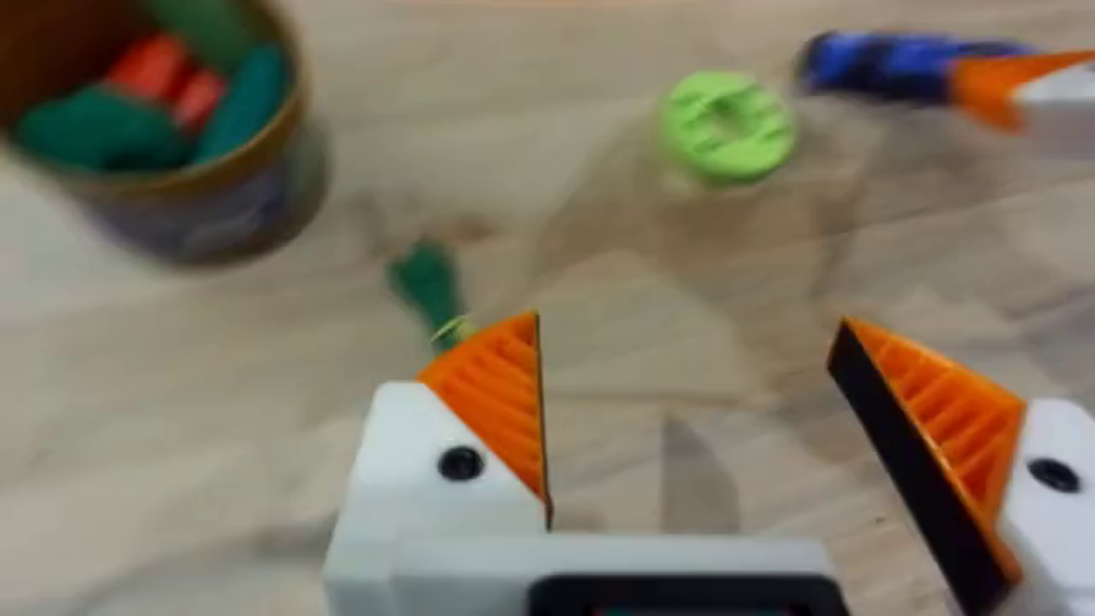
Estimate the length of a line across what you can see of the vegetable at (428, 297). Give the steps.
Real size ~ 3.1 cm
Edges: (412, 308), (457, 279)
Size in the image = sqrt((457 - 412)**2 + (308 - 279)**2) = 54 px
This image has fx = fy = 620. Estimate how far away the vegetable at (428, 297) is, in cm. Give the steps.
Depth = focal length * real size / size in the image = 620 * 3.1 / 54 = 35.6 cm
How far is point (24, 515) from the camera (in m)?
0.299
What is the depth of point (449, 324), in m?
0.354
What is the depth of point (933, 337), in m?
0.404
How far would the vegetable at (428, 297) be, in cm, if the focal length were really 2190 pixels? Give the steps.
Depth = focal length * real size / size in the image = 2190 * 3.1 / 54 = 125.7 cm
